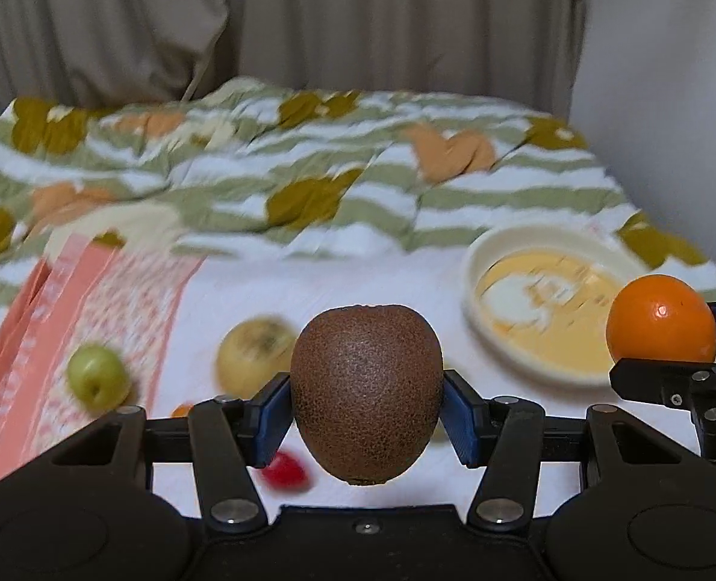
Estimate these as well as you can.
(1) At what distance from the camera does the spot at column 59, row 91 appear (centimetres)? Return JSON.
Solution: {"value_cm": 114.9}
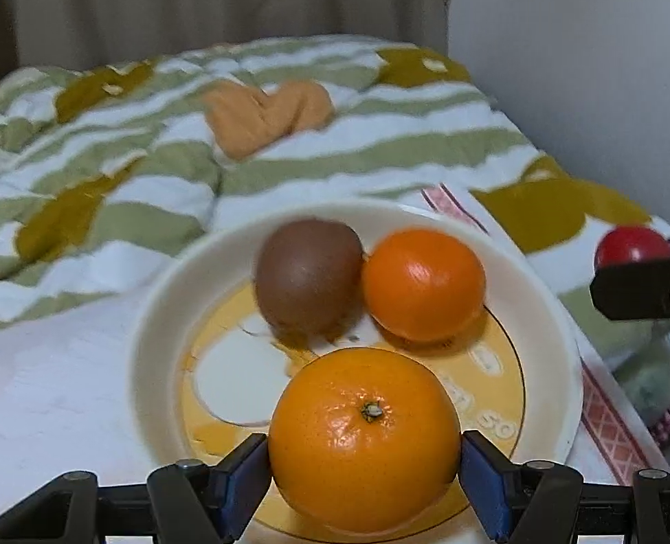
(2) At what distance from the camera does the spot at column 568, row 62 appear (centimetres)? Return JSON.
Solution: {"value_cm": 80.9}
